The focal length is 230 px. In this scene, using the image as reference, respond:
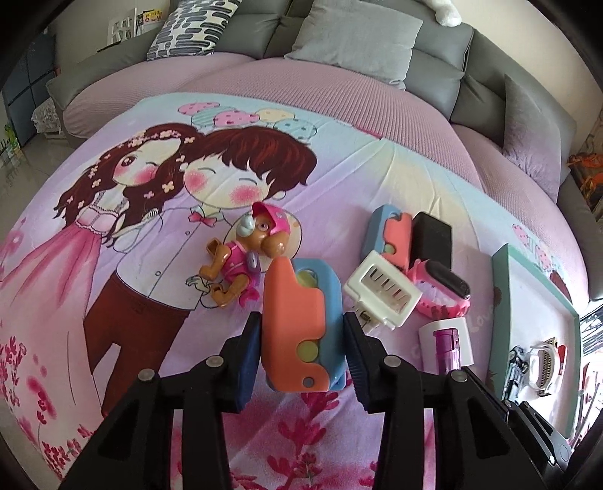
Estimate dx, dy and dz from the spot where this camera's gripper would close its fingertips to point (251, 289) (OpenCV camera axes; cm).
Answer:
(-3.1, -1.6, 1.5)

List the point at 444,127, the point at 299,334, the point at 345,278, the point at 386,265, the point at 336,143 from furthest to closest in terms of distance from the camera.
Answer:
the point at 444,127 → the point at 336,143 → the point at 345,278 → the point at 386,265 → the point at 299,334

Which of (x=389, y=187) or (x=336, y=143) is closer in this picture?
(x=389, y=187)

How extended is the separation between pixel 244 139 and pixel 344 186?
0.13 metres

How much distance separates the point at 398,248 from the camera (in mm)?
178

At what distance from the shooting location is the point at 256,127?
0.26 m

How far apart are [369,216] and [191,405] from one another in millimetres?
203

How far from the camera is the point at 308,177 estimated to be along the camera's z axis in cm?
22.2

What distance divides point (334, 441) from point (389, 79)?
832mm

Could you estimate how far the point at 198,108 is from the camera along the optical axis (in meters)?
0.27

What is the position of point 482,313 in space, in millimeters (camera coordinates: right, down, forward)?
(186, 55, 178)

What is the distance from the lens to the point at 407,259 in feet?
0.58

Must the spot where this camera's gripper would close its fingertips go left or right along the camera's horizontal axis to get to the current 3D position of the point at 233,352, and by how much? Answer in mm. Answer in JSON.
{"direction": "left", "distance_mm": 27}

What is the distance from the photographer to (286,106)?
0.32 metres

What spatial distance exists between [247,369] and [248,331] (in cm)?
2.2

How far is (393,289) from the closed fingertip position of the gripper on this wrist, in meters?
0.07

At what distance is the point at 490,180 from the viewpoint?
39.4 cm

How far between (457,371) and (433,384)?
0.035 feet

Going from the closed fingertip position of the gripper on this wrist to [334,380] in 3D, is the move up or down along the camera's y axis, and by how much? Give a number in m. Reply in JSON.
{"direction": "down", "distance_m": 0.022}

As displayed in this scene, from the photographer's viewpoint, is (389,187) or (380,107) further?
(380,107)

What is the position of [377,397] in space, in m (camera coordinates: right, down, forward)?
(0.026, 0.046, 0.064)

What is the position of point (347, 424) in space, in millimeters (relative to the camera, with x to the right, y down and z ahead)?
(31, 108, 122)

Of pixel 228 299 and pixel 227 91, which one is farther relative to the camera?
pixel 227 91

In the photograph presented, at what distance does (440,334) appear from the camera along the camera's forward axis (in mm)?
115

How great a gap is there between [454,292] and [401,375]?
0.10 meters

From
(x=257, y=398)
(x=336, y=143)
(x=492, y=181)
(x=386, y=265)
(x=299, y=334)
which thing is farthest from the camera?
(x=492, y=181)

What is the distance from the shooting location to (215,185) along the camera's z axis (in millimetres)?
200
